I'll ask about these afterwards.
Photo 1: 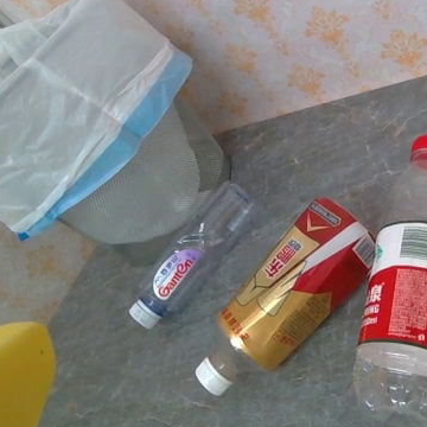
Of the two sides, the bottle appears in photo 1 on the right.
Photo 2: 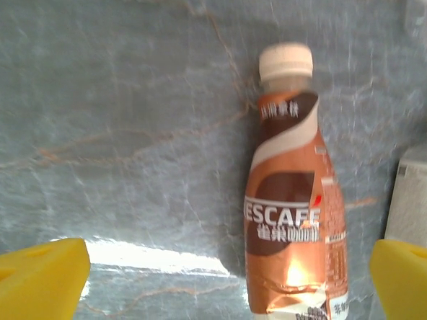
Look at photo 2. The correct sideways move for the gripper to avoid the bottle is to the left.
